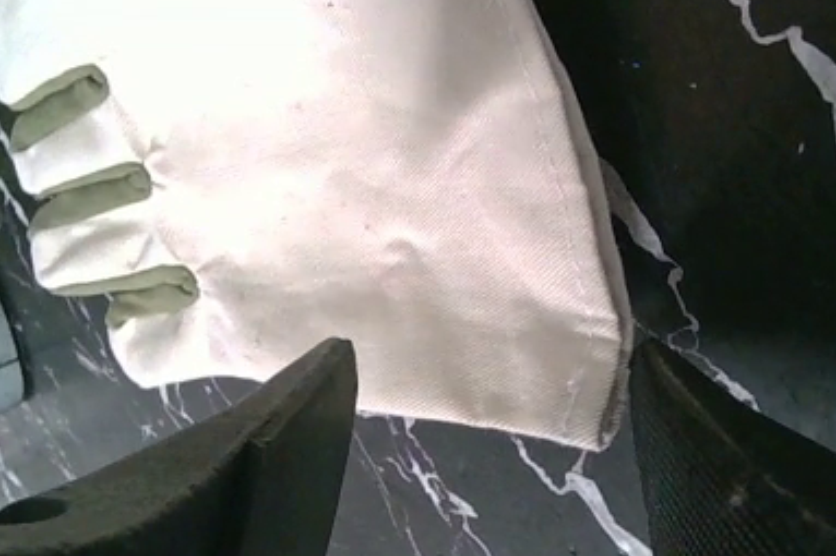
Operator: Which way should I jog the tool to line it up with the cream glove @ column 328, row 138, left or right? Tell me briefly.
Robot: To line up with the cream glove @ column 328, row 138, the gripper must shift left.
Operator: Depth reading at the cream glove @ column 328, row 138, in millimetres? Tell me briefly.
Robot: From the lens, the cream glove @ column 328, row 138 is about 179 millimetres away.
